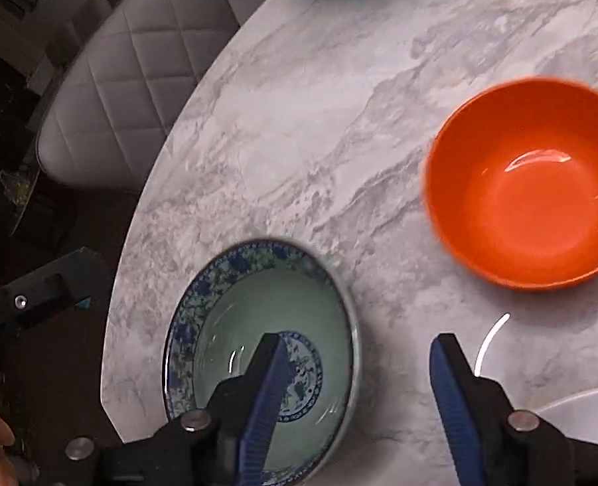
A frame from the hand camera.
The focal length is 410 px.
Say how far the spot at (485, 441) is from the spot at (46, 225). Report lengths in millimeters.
3756 millimeters
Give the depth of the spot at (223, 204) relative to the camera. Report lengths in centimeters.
36.4 centimeters
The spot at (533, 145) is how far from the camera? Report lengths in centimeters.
19.2 centimeters
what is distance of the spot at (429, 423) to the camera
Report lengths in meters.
0.193 meters
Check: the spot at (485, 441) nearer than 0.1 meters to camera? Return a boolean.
True
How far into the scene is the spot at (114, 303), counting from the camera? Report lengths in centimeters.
43.2 centimeters
